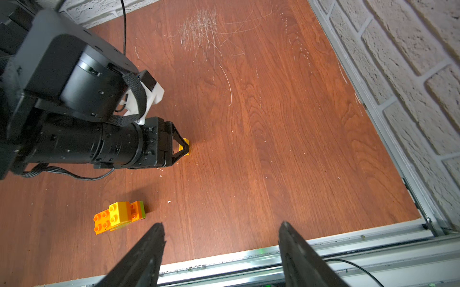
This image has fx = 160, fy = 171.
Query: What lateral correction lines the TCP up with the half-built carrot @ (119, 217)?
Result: left by 17.7 centimeters
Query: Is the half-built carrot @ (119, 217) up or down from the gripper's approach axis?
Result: down
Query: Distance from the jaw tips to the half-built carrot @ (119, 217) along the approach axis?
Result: 12.8 centimeters
